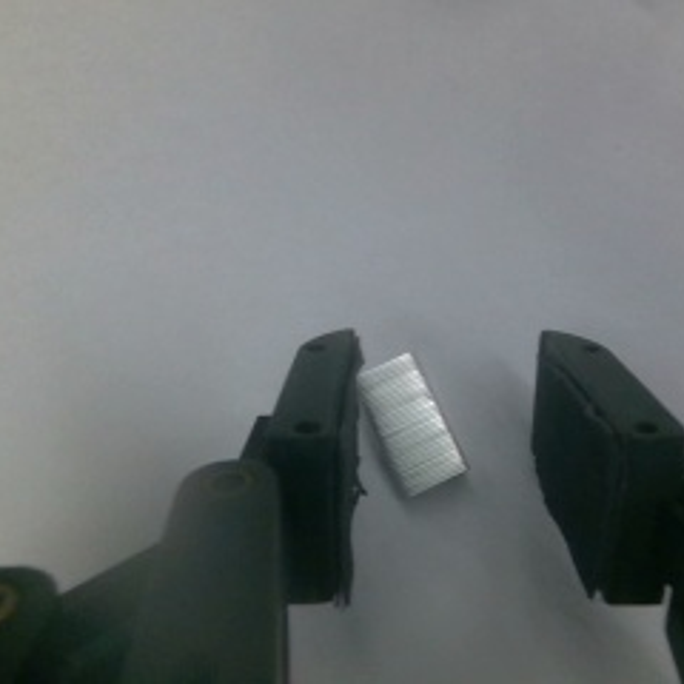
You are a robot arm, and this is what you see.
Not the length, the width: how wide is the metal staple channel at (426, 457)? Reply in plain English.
Side to side, the width of the metal staple channel at (426, 457) is about 12mm.
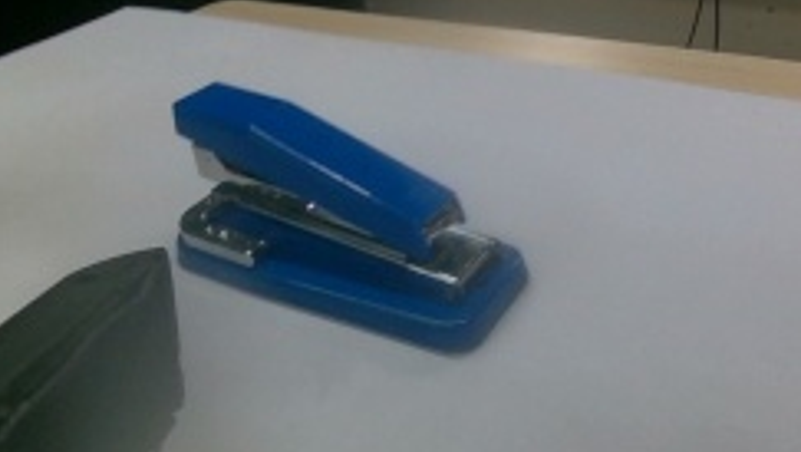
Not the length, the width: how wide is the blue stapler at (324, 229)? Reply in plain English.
Side to side, the width of the blue stapler at (324, 229) is about 57mm.
